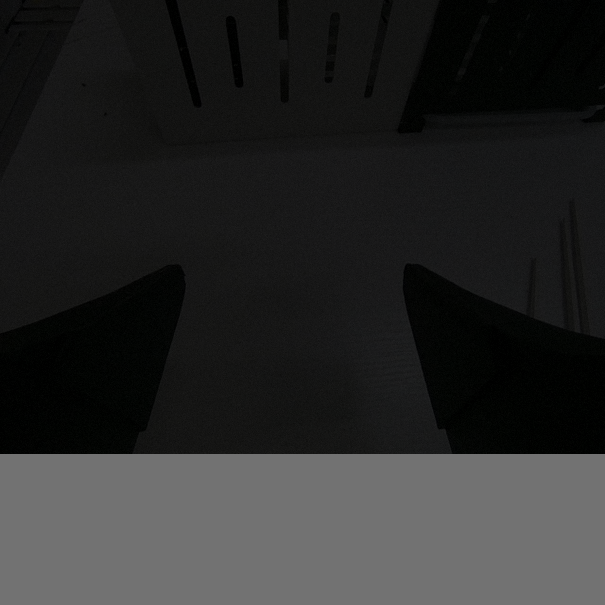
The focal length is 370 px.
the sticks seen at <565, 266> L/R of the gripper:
right
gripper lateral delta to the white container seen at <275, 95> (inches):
left: 0.6
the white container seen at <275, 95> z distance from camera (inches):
10.2
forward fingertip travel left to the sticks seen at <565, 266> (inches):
2.0
